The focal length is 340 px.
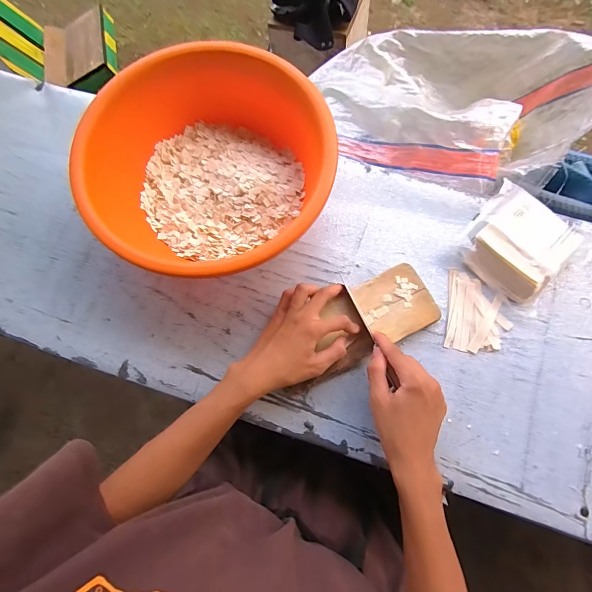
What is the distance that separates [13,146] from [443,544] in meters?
0.817

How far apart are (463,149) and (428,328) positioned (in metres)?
0.308

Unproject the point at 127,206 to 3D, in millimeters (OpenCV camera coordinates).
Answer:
(-236, -126, 471)

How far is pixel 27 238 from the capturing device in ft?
1.675

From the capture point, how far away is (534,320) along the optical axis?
0.445 m

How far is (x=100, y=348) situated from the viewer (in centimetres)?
46.1

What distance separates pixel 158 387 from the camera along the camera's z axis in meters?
0.453

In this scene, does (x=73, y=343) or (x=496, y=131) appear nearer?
(x=73, y=343)

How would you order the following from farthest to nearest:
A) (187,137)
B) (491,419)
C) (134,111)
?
(187,137), (134,111), (491,419)

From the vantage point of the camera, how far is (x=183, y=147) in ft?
1.711

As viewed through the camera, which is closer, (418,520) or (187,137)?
(418,520)

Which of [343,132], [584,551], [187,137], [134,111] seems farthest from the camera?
[584,551]

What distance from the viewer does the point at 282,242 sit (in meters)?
0.372

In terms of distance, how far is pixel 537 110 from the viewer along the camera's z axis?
2.102 feet

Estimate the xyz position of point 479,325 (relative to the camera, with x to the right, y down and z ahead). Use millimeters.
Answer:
(242, 39, 443)

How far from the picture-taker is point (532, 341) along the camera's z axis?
437 mm

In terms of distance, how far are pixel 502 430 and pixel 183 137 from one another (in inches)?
23.79

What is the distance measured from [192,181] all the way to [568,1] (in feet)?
7.749

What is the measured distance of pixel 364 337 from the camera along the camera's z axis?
432mm

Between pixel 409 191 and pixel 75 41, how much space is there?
1.631 meters

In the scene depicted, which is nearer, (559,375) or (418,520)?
(418,520)

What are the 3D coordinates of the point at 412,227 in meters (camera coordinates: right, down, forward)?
(0.169, -0.099, 0.488)

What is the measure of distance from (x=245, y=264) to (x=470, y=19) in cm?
213.4
